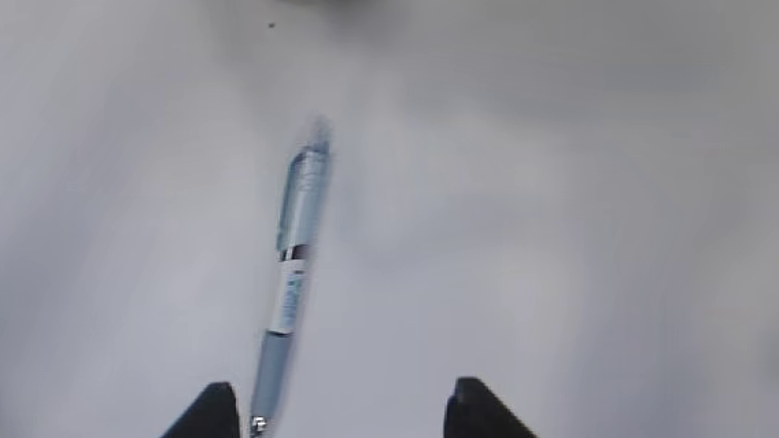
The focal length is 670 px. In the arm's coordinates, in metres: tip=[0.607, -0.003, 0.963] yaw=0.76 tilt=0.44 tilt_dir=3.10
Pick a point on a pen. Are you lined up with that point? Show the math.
Pen: at (291, 293)
Spot straight below the gripper: (456, 274)
Offset right in the picture ≈ -0.071 m
Offset up in the picture ≈ -0.010 m
Picture right, in the arm's axes = (cos(yaw), sin(yaw)) = (cos(0.76), sin(0.76)) = (0.725, 0.689)
Picture up, in the arm's axes = (-sin(yaw), cos(yaw)) = (-0.689, 0.725)
Move = offset right × picture right + offset up × picture up = -0.071 × (0.725, 0.689) + (-0.010) × (-0.689, 0.725) = (-0.045, -0.056) m
Goal = tip + move = (0.607, -0.003) + (-0.045, -0.056) = (0.562, -0.059) m
Length of the move = √((-0.045)² + (-0.056)²) = 0.072 m
Lined up (within 0.02 m)? 0.072 ≥ 0.02, so no
